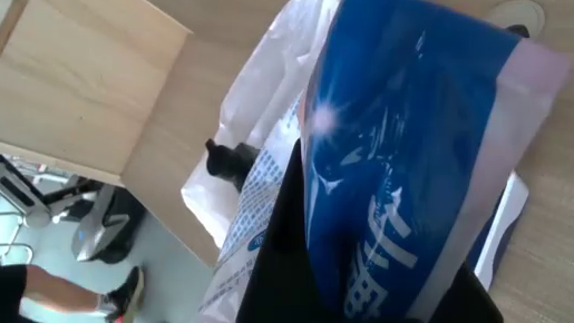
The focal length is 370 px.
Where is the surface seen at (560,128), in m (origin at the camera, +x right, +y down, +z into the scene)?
(0.234, -0.028, 0.296)

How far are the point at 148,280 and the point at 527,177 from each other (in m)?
1.810

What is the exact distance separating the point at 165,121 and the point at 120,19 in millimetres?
193

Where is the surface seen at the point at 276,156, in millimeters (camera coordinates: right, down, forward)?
(-4, -2, 142)

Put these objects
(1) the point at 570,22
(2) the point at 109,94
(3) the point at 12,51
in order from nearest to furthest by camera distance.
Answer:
(1) the point at 570,22
(3) the point at 12,51
(2) the point at 109,94

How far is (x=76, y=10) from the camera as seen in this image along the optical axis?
0.617 metres

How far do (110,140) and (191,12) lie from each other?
0.292 meters

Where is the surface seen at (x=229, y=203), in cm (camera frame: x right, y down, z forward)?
(-7.0, 5.1, 45.2)

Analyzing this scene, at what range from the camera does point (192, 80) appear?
688mm

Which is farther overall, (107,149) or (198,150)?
(107,149)

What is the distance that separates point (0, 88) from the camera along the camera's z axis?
589 millimetres

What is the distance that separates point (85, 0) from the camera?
0.621 m

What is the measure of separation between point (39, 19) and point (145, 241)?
4.890 ft

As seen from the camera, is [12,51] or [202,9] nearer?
[12,51]

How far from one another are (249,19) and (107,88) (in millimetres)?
291

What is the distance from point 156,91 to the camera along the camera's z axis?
74.5 cm

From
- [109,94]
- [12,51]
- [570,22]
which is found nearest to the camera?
[570,22]

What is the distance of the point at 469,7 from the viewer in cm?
38.4

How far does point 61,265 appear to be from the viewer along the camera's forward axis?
7.841ft

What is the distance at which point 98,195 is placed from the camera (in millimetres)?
1884

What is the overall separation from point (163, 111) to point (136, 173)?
12.9cm

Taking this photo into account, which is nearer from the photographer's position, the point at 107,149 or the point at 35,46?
the point at 35,46

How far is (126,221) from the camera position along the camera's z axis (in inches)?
73.86
